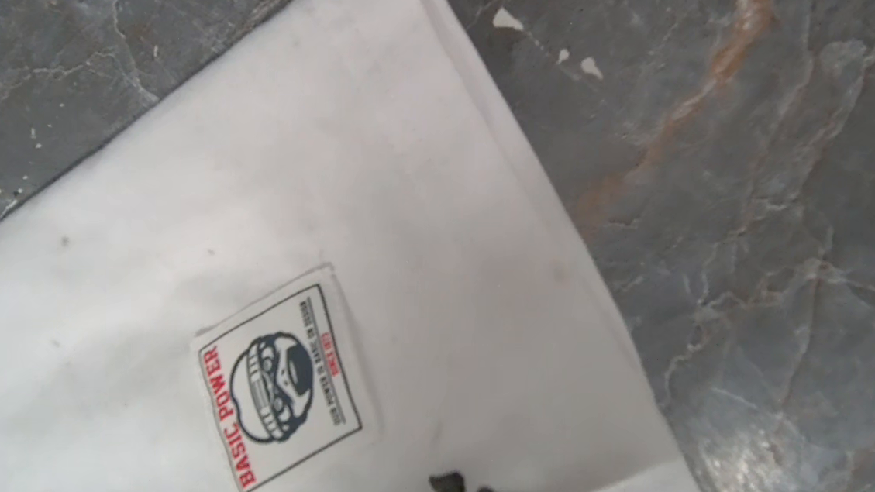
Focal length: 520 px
Prompt: Width of the small label please. Use centimeters. Roughly is fine. Tell me briefly.
Response: The width of the small label is 4 cm.

Prompt: the depth at the small label, in centimeters? Roughly is fine. Tell me briefly.
Response: From where the picture was taken, the small label is about 13 cm away.

